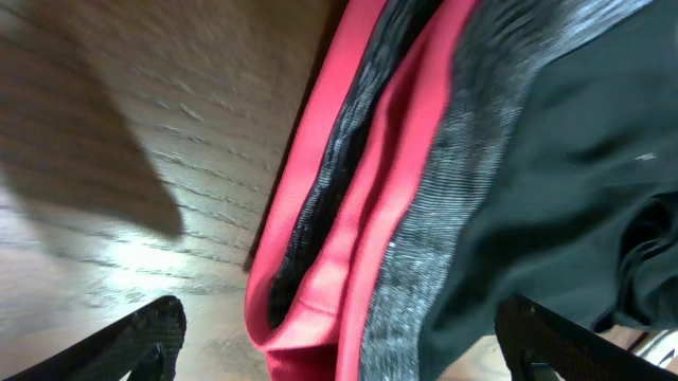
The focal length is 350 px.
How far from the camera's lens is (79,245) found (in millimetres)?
94

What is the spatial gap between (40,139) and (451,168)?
10.3 cm

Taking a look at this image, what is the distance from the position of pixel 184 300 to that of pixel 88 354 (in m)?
0.061

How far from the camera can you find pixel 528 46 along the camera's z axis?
0.096 m

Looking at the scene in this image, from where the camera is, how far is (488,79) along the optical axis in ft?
0.316

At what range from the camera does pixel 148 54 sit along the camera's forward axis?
0.079m

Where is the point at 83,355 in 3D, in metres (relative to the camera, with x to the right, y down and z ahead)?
(-0.046, 0.029, 0.060)

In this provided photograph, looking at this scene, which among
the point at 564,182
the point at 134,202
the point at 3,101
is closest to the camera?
the point at 3,101

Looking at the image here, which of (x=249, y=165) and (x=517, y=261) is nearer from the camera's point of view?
(x=249, y=165)

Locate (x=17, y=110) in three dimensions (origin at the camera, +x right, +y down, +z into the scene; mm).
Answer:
(-70, -17, 74)

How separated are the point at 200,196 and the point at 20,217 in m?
0.042

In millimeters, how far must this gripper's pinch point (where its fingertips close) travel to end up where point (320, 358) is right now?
37

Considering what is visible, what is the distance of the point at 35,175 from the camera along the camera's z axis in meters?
0.081

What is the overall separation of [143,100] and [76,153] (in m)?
0.021

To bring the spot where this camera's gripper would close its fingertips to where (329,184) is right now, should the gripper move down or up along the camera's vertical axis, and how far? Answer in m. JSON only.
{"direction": "up", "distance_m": 0.036}

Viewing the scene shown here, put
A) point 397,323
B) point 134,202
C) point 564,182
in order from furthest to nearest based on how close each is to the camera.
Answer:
point 564,182 → point 397,323 → point 134,202

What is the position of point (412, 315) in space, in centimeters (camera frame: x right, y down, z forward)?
(2.5, 4.4, 12.2)

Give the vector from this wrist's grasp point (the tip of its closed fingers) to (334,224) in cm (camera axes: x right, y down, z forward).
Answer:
(-0.1, -2.4, 0.6)

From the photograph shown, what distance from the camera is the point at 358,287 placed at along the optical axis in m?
0.105

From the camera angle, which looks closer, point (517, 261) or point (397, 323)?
point (397, 323)

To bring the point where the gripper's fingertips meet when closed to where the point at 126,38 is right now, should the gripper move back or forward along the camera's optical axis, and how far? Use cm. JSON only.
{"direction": "back", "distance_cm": 2.0}

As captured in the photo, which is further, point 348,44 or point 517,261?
point 517,261

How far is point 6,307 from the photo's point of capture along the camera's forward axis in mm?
94

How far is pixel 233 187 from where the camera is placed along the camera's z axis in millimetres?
106

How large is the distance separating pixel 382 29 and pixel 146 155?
0.229ft

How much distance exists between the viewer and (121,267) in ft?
0.337

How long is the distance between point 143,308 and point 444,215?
85 millimetres
